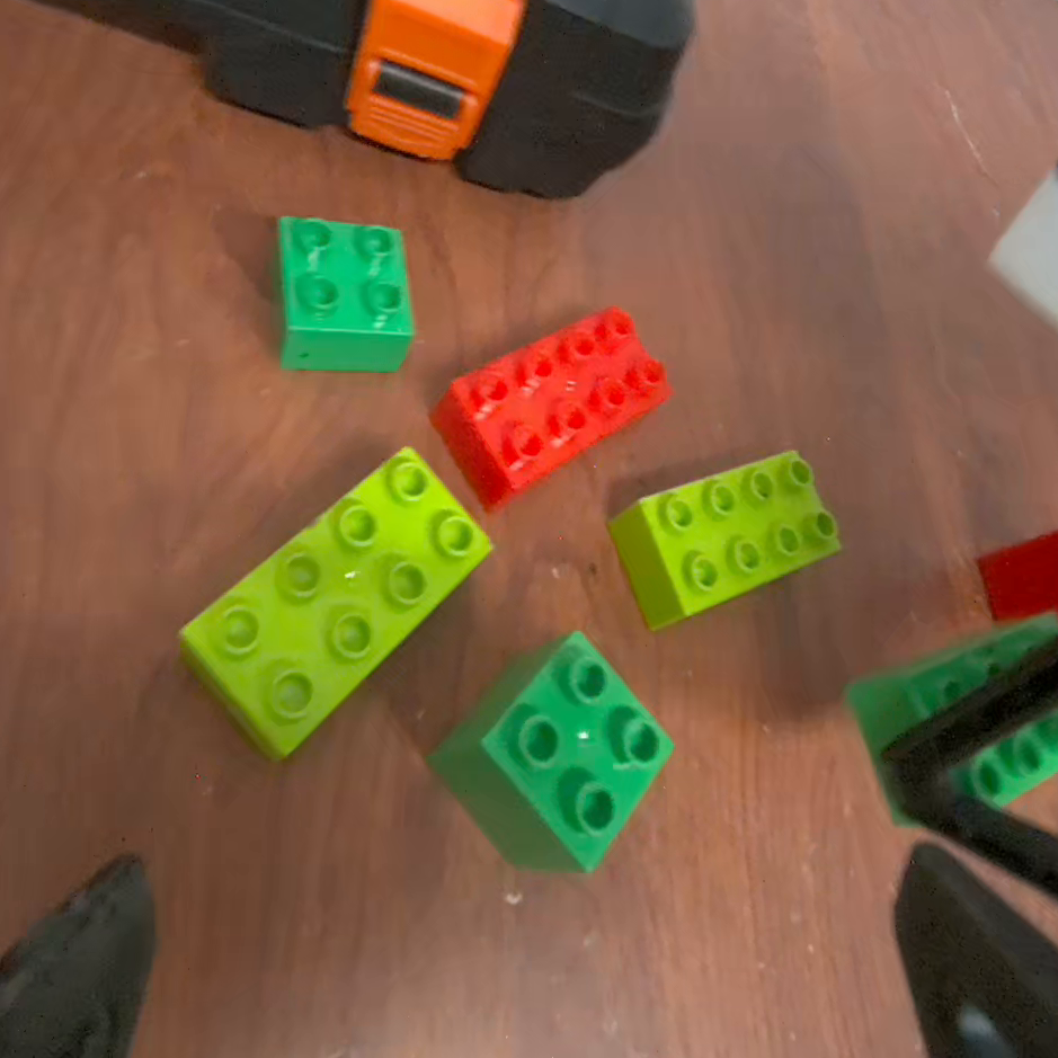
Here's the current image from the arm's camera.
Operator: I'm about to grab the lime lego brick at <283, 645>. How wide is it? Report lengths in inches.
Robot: 1.2 inches
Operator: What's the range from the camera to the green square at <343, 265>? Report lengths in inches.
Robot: 7.8 inches
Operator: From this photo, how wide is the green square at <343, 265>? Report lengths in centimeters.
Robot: 3.2 centimeters
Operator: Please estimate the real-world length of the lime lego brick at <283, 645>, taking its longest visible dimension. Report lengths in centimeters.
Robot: 6.4 centimeters
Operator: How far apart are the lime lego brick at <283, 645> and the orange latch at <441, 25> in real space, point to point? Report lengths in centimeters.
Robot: 14.5 centimeters
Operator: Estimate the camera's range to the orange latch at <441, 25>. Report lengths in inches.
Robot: 7.5 inches
